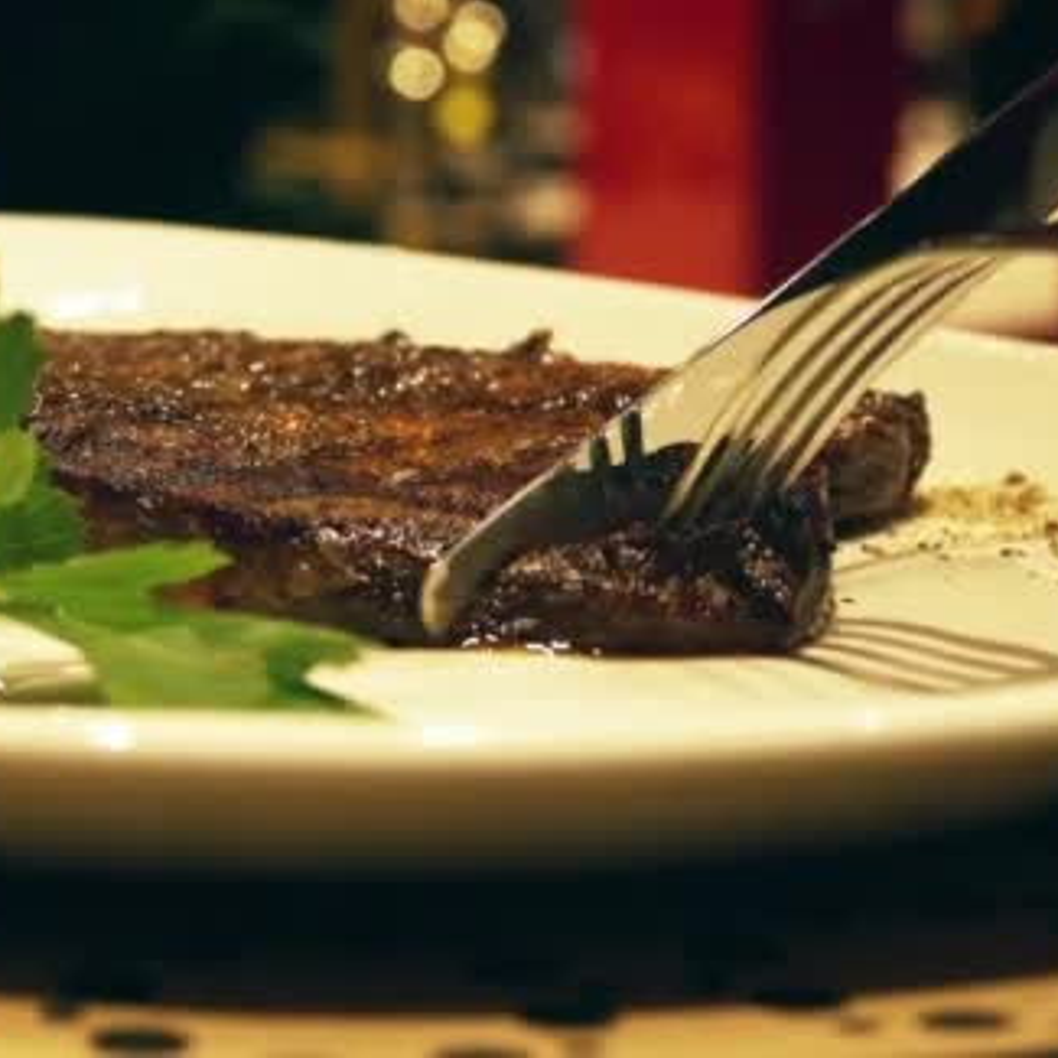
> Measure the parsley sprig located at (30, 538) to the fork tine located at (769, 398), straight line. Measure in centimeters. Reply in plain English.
Straight-line distance, the parsley sprig located at (30, 538) to the fork tine located at (769, 398): 11.5 centimeters.
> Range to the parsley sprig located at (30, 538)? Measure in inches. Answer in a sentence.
In camera coordinates, the parsley sprig located at (30, 538) has a depth of 19.7 inches.
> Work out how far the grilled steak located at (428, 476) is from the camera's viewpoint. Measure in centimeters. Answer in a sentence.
Measured from the camera, the grilled steak located at (428, 476) is 58.1 centimeters away.
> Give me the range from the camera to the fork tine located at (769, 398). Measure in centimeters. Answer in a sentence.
The distance between the lens and the fork tine located at (769, 398) is 54.7 centimeters.
